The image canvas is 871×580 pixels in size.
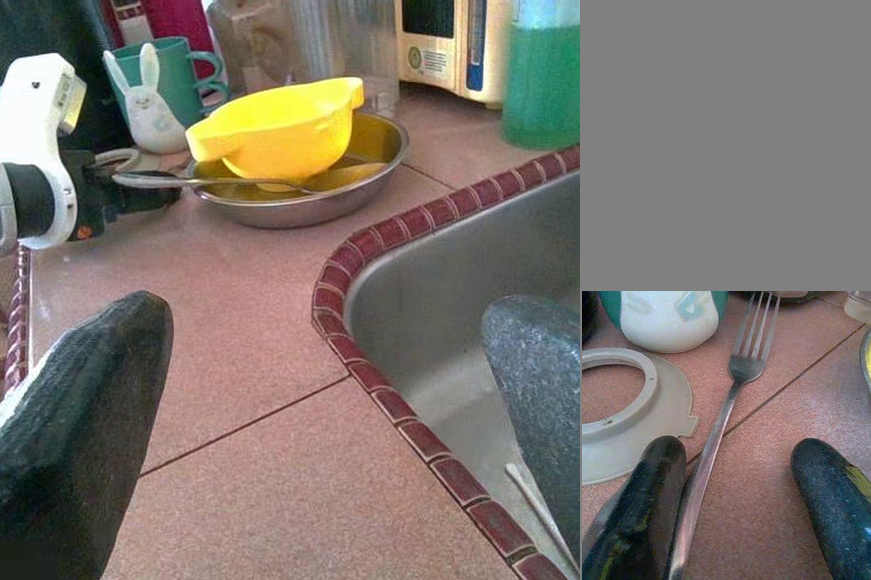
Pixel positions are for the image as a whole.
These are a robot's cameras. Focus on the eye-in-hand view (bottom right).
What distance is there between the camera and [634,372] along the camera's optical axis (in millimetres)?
147

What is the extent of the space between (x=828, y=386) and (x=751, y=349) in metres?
0.057

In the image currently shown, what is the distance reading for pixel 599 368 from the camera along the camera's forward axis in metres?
0.147

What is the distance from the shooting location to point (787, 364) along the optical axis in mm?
158

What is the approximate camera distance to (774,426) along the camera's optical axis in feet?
0.414

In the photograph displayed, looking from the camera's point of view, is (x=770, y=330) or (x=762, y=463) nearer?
(x=762, y=463)

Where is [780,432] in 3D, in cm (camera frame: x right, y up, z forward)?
(2.7, 0.1, 12.4)

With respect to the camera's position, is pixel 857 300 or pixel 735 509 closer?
pixel 735 509

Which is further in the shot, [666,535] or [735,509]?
[735,509]

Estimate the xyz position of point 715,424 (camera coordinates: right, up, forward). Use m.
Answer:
(-0.006, 0.006, 0.124)

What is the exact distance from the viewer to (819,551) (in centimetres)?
8.9

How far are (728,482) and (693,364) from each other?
8.4cm

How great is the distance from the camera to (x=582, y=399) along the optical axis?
0.132 metres

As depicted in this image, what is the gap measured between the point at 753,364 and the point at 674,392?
5.5 cm

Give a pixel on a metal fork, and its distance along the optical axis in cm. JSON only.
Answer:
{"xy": [732, 398], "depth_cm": 13.4}

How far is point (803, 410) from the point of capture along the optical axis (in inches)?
5.25

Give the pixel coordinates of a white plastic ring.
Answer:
[590, 411]

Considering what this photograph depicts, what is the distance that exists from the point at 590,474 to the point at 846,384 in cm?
14.7

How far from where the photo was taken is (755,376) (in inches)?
5.82
